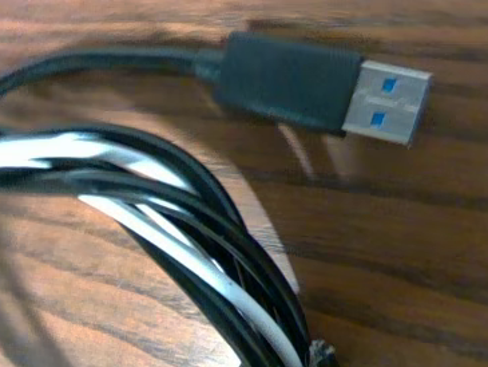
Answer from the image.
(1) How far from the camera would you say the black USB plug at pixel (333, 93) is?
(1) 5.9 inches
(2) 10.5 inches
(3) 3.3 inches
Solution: 3
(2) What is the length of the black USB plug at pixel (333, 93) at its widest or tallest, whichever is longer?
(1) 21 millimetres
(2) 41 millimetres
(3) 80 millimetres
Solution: 2
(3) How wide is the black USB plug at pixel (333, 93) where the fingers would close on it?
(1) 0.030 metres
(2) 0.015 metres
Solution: 2
